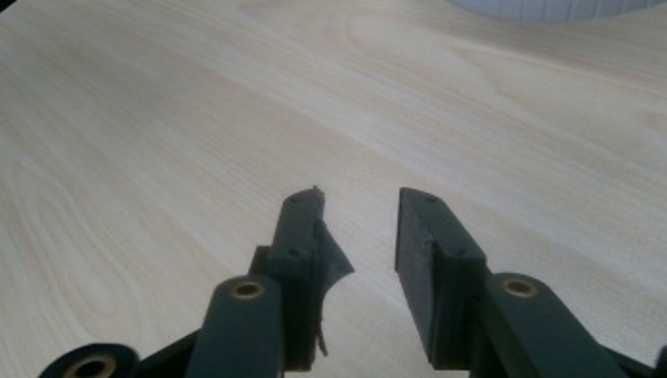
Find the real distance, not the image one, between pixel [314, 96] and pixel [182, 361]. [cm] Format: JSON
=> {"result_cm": 17.2}
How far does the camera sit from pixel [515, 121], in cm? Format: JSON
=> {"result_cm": 17.7}
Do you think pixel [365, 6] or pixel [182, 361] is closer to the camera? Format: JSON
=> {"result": "pixel [182, 361]"}
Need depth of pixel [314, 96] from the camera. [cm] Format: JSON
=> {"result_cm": 21.8}
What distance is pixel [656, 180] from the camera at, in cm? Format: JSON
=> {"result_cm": 14.8}
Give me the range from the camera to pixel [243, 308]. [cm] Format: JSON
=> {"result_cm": 6.4}
